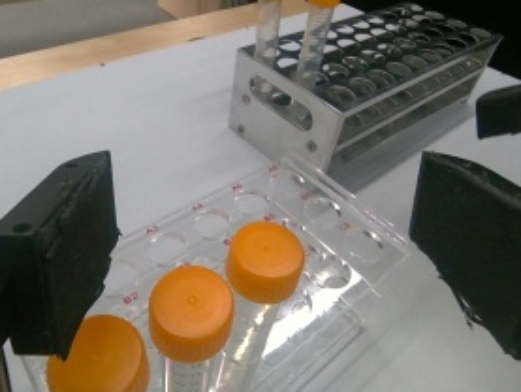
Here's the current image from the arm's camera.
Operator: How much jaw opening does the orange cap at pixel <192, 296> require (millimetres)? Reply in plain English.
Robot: The orange cap at pixel <192, 296> is roughly 19 millimetres across.
